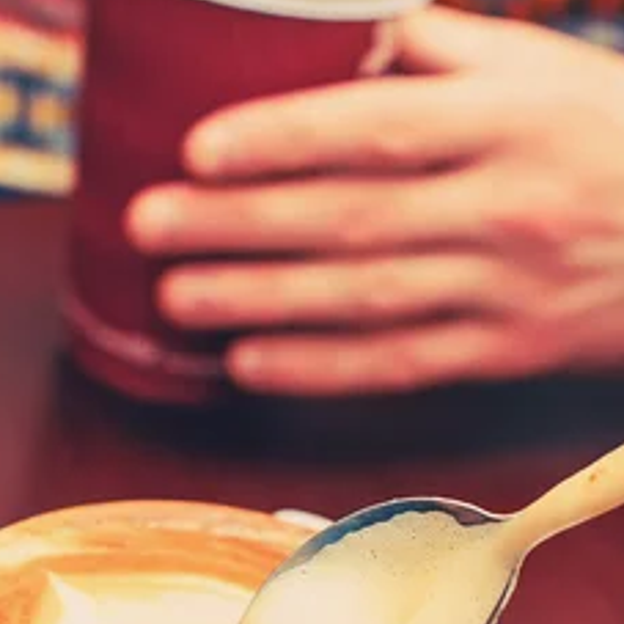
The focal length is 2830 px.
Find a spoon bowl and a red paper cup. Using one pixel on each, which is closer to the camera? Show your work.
Spoon bowl: pixel (410, 509), depth ≈ 50.3 cm
Red paper cup: pixel (213, 39), depth ≈ 66.7 cm
Compare the depths: 50.3 < 66.7
Closer to the camera: spoon bowl
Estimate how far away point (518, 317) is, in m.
0.748
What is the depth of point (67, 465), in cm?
67.4
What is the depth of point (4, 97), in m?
1.004
